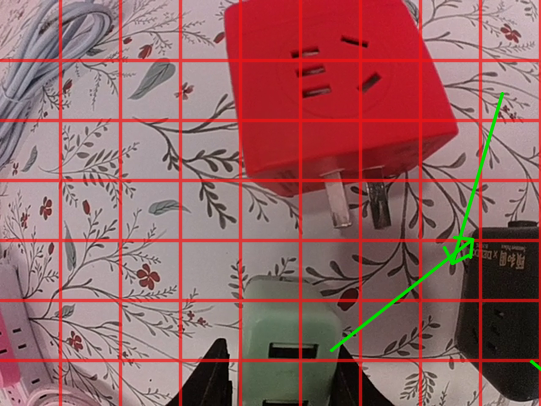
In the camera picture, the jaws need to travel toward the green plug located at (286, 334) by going up.
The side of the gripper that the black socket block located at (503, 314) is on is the right.
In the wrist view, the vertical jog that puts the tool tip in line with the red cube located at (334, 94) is 8.3 cm up.
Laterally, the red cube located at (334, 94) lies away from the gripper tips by 1.5 cm to the right.
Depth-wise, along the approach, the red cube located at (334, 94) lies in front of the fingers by 1.1 cm.
